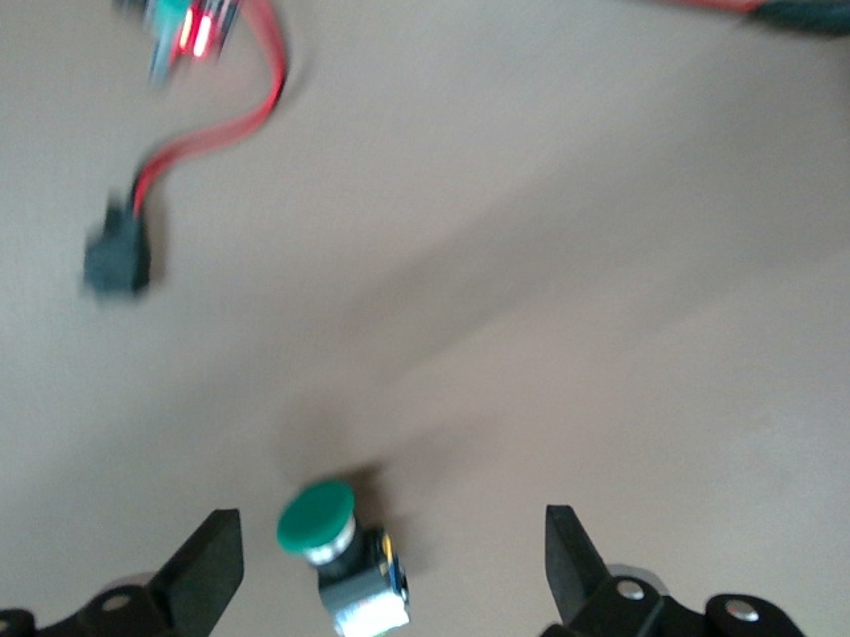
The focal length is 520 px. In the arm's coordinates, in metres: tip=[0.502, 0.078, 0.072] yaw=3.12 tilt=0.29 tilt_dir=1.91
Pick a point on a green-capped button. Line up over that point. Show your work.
Green-capped button: at (319, 516)
Going straight down, the gripper lands at: (387, 395)
Gap right in the image ~ -0.034 m
Gap up in the image ~ -0.047 m
Image right, in the arm's axes = (cos(yaw), sin(yaw)) = (cos(3.12), sin(3.12)) = (-1.000, 0.022)
Image up, in the arm's axes = (-sin(yaw), cos(yaw)) = (-0.022, -1.000)
Move = gap right * image right + gap up * image up = -0.034 * (-1.000, 0.022) + (-0.047) * (-0.022, -1.000) = (0.035, 0.046) m
Goal = tip + move = (0.502, 0.078) + (0.035, 0.046) = (0.537, 0.124) m
Distance to move = sqrt(0.035**2 + 0.046**2) = 0.058 m
Lined up before the move (within 0.02 m)? 0.058 >= 0.02, so no
